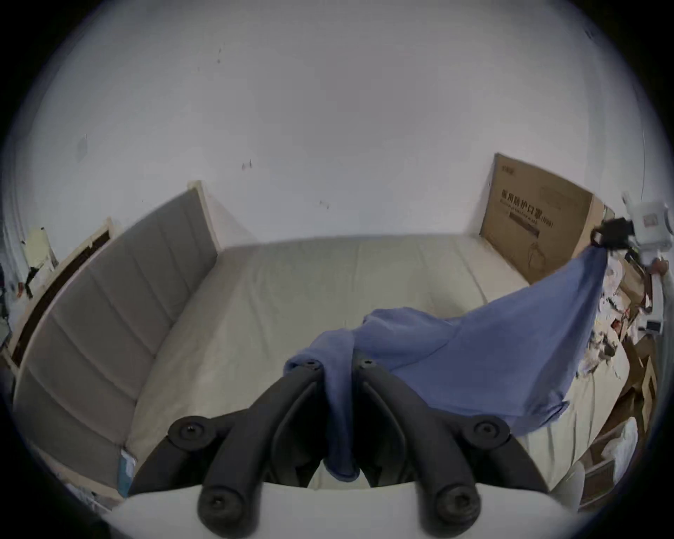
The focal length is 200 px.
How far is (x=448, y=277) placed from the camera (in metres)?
0.685

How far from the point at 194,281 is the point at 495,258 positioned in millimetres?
1384

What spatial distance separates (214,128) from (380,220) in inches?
35.30

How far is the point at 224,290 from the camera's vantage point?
68.6 centimetres

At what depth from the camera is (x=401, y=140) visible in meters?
0.725

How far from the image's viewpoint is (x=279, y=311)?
23.42 inches

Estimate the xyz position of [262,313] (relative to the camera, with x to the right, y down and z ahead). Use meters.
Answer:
(-0.234, 0.134, 0.588)

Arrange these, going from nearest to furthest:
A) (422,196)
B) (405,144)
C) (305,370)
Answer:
(305,370)
(405,144)
(422,196)

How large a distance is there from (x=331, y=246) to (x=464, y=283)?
1.913ft

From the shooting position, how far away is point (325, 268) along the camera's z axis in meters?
0.761

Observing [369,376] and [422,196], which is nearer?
[369,376]

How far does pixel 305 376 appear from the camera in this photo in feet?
0.272

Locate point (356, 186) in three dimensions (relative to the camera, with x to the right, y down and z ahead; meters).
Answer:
(0.087, -0.378, 0.844)

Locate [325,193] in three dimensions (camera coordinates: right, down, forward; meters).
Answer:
(-0.054, -0.349, 0.855)

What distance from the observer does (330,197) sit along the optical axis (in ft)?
2.843

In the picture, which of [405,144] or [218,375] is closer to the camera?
[218,375]

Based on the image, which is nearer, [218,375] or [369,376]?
[369,376]

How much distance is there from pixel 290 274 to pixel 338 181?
1.487 feet

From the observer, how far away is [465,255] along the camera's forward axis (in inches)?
31.79

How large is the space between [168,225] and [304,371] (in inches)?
30.97

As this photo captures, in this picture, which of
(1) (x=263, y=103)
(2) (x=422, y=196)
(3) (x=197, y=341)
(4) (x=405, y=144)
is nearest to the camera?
(3) (x=197, y=341)

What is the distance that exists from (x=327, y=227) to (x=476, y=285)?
2.323 feet

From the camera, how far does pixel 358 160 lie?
0.774m
